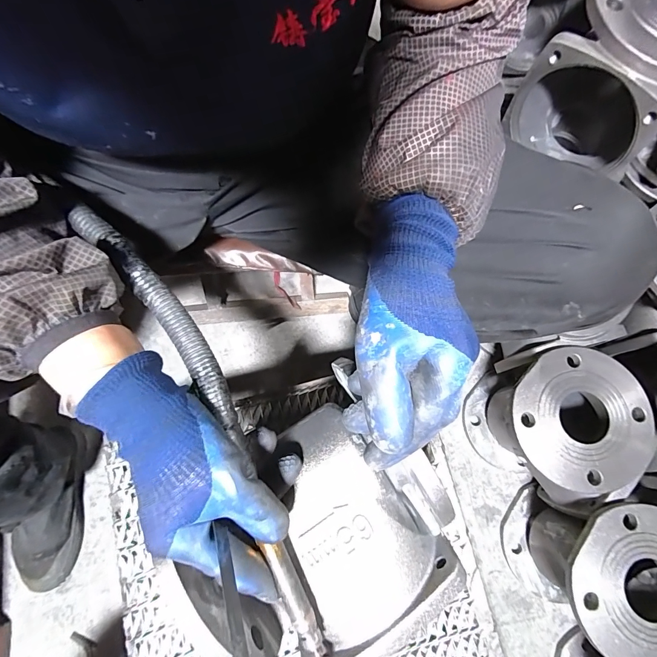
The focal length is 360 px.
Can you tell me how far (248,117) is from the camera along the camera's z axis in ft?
0.848

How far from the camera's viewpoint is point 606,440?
41.7 cm

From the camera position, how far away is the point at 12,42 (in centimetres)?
16.6

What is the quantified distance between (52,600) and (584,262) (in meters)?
0.849

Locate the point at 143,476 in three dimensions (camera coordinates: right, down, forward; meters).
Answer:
(-0.106, 0.086, 0.213)

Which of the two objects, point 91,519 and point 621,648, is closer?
point 621,648

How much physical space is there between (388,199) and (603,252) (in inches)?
5.89

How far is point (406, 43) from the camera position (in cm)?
25.2

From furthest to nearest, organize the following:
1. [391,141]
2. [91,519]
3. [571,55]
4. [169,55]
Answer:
[91,519], [571,55], [391,141], [169,55]

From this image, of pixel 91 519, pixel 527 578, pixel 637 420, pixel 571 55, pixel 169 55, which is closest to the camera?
pixel 169 55

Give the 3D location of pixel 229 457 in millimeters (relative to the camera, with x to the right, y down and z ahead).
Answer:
(-59, 79, 219)

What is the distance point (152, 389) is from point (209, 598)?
6.16 inches

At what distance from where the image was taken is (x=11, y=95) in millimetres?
179

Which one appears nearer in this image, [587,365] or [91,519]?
[587,365]

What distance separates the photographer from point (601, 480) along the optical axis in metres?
0.410

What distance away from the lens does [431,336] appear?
0.637 feet

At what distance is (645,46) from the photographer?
1.077 feet

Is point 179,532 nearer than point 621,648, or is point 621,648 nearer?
point 179,532

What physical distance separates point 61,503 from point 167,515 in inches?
20.20

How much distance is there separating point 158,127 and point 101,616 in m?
0.708

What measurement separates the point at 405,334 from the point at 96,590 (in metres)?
0.696

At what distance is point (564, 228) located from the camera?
0.240 meters

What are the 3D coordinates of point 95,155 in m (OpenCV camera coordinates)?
(-0.189, -0.142, 0.315)
